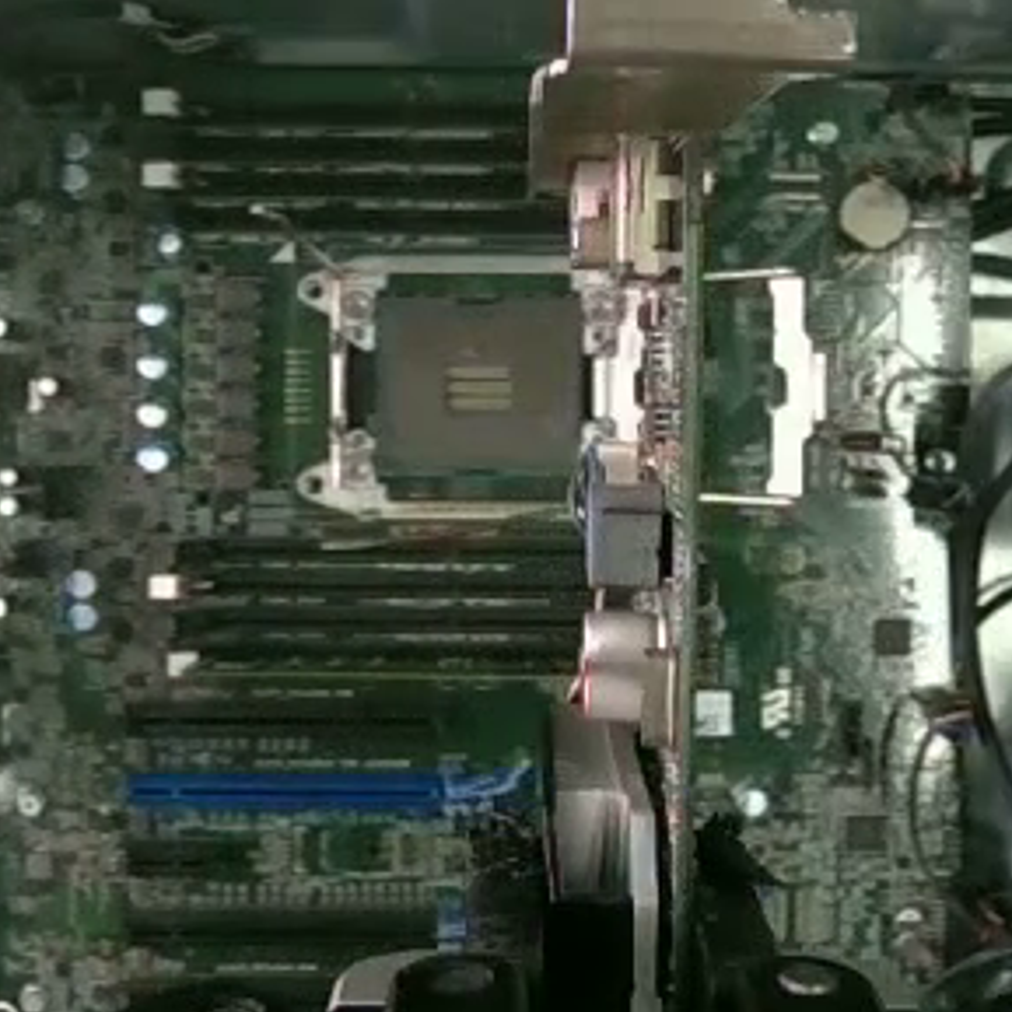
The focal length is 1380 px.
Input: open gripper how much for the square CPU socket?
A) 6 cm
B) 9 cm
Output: A
